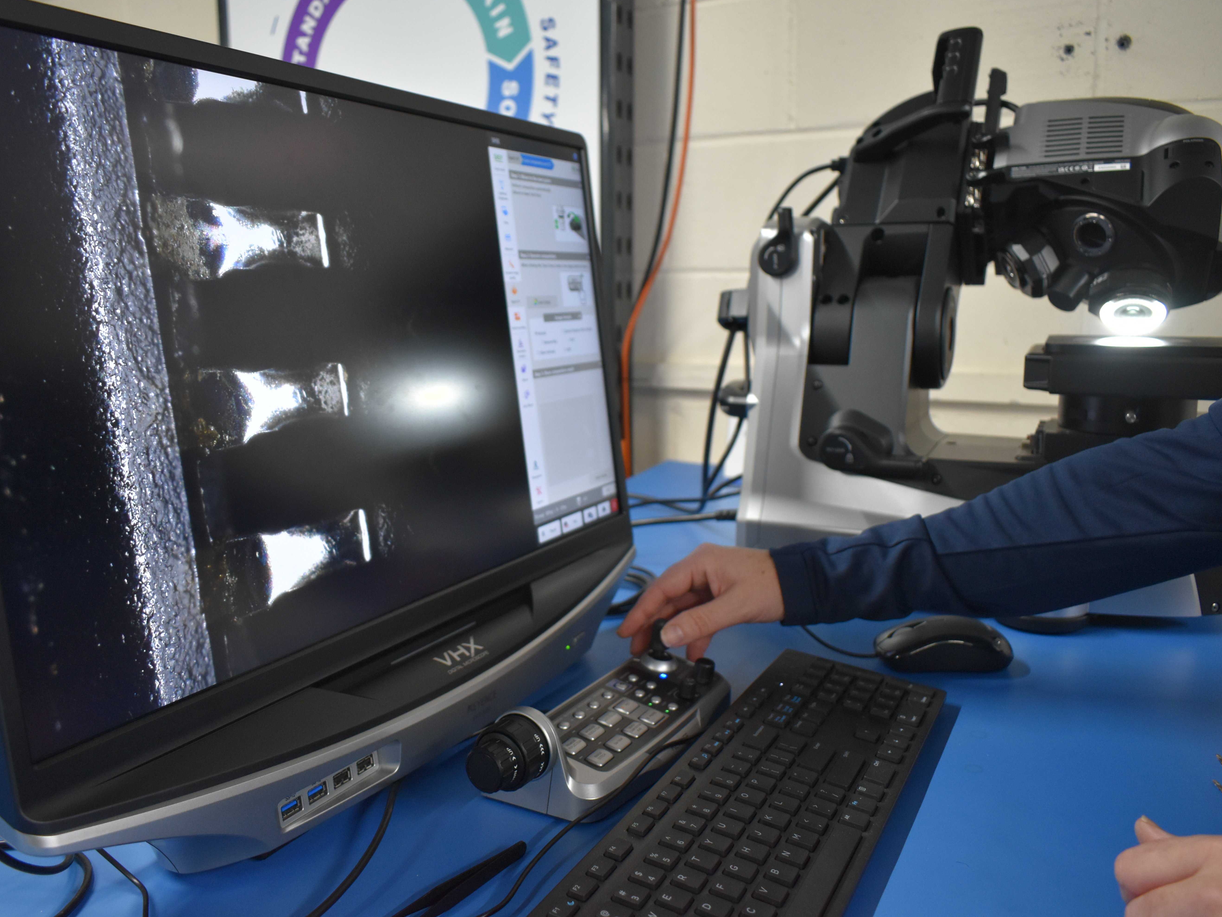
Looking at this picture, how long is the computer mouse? 11.5 cm
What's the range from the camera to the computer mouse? 80.8 cm
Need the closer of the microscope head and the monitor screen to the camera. the monitor screen
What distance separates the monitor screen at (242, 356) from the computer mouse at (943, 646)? 60.5 cm
